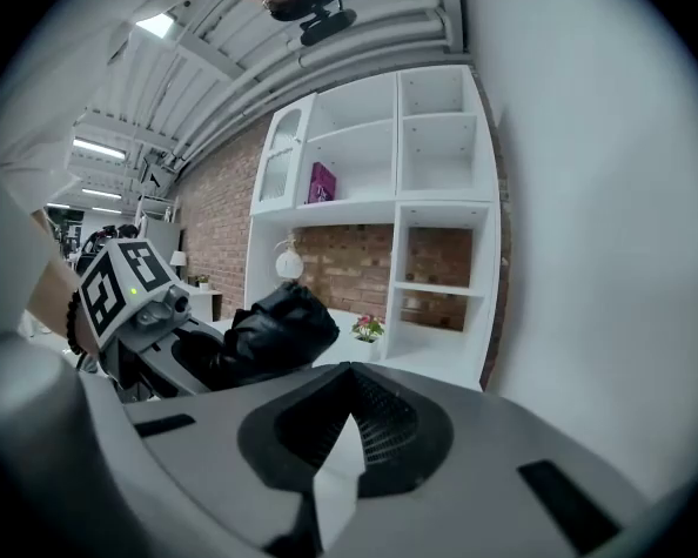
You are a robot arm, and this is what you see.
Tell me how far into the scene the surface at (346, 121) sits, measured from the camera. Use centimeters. Approximately 85.3cm.
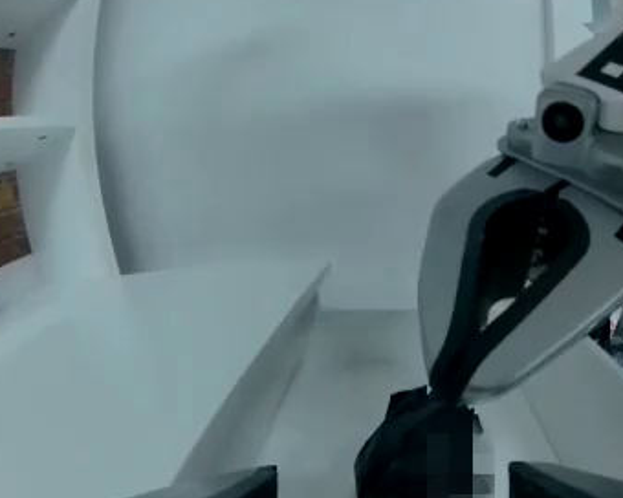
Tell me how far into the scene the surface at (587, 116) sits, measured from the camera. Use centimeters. Approximately 9.1cm.
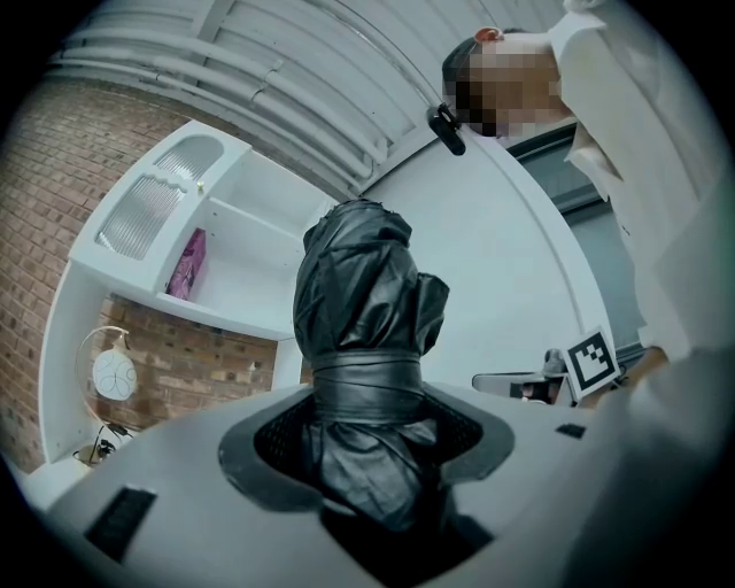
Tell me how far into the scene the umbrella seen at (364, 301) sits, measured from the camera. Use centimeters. Approximately 8.7cm.
